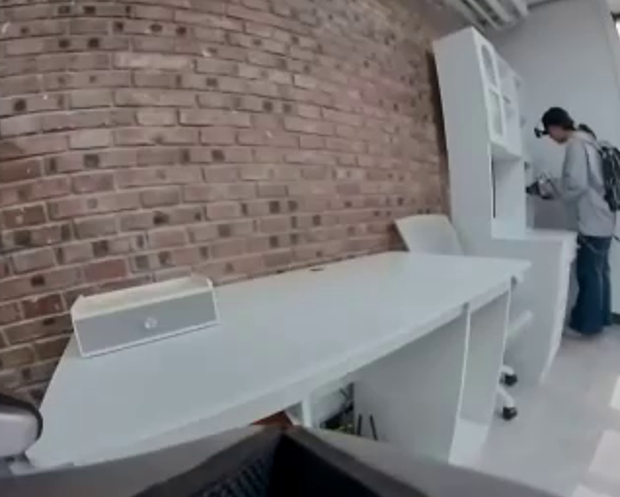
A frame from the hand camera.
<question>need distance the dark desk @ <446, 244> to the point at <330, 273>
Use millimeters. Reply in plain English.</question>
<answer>I don't see a dark desk.</answer>
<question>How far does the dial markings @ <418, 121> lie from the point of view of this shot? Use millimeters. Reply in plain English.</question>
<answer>The camera can't see the dial markings from here.</answer>
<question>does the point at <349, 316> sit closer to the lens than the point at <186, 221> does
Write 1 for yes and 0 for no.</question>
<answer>1</answer>
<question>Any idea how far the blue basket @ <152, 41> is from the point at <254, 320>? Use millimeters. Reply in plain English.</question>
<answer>No blue basket in view, so I can't say.</answer>
